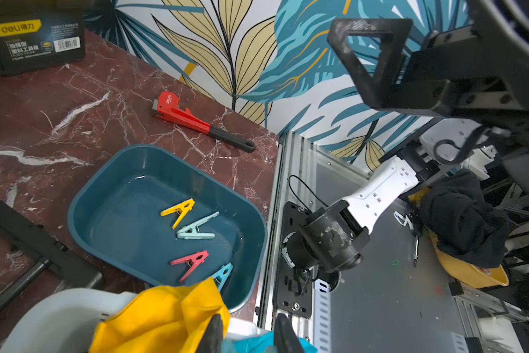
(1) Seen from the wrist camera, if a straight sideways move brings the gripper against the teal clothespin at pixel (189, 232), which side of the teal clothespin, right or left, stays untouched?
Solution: left
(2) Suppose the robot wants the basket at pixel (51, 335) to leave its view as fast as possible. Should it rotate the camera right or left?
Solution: right
